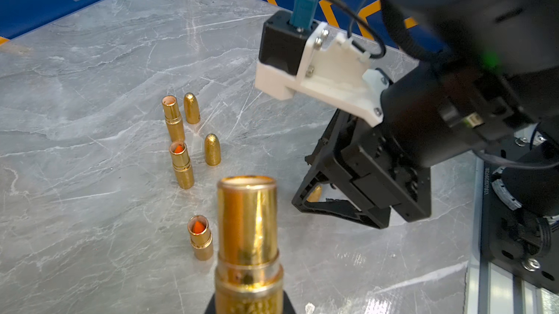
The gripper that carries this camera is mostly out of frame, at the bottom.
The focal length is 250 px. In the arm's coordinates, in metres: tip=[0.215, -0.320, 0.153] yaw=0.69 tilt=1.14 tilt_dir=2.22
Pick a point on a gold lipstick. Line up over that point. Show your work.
Gold lipstick: pixel (246, 220)
Where the gripper would land: (250, 302)
Offset right in the image: about -0.005 m
Offset up in the image: about 0.008 m
Image right, in the arm's axes = (cos(yaw), sin(yaw)) = (cos(0.69), sin(0.69)) = (0.771, 0.637)
Image up, in the arm's axes = (-sin(yaw), cos(yaw)) = (-0.637, 0.771)
Move = offset right * image right + offset up * image up = -0.005 * (0.771, 0.637) + 0.008 * (-0.637, 0.771) = (-0.009, 0.003) m
Goal = tip + move = (0.215, -0.320) + (-0.009, 0.003) = (0.206, -0.317) m
Length of the move = sqrt((-0.009)^2 + 0.003^2) = 0.009 m
Already lined up (within 0.02 m)? 0.009 < 0.02, so yes
